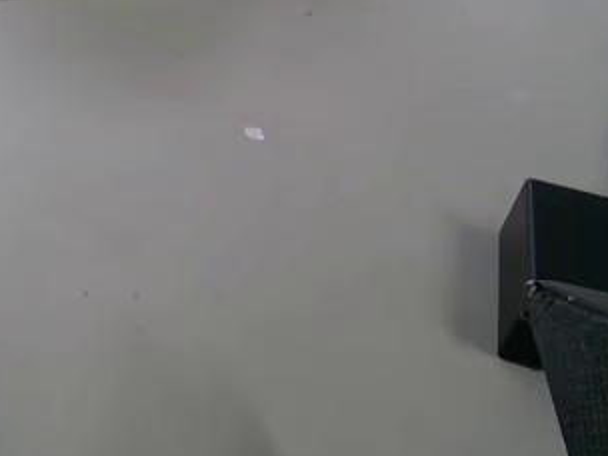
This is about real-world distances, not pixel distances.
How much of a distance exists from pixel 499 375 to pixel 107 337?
75 mm

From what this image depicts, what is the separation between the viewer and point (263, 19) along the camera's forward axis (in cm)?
25.3

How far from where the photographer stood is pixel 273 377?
143 millimetres

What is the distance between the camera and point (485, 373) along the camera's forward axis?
0.157 metres

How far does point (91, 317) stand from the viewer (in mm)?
141

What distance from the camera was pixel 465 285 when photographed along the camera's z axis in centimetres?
17.6

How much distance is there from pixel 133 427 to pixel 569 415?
0.215 ft

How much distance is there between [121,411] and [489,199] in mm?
113

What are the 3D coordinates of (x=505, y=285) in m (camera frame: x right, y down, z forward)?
(0.042, 0.012, 0.176)

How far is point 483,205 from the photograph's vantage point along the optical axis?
0.656 ft

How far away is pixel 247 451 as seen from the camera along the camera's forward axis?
5.10 inches

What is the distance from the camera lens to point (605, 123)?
24.1 centimetres

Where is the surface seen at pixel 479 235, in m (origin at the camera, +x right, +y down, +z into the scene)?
(0.040, 0.002, 0.191)

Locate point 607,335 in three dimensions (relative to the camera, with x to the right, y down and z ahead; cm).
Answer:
(3.2, 1.1, 8.9)

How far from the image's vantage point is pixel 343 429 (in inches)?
5.45
